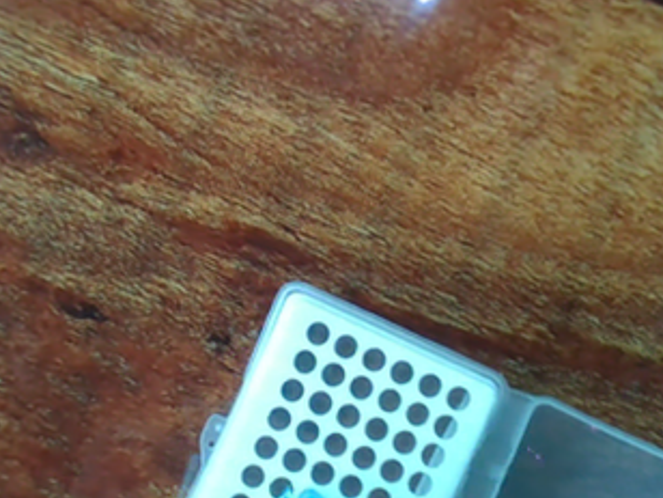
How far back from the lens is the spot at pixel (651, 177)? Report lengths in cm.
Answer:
Approximately 39.8 cm.
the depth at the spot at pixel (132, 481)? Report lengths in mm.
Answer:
I'd estimate 380 mm.
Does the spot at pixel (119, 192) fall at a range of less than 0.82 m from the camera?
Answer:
Yes.
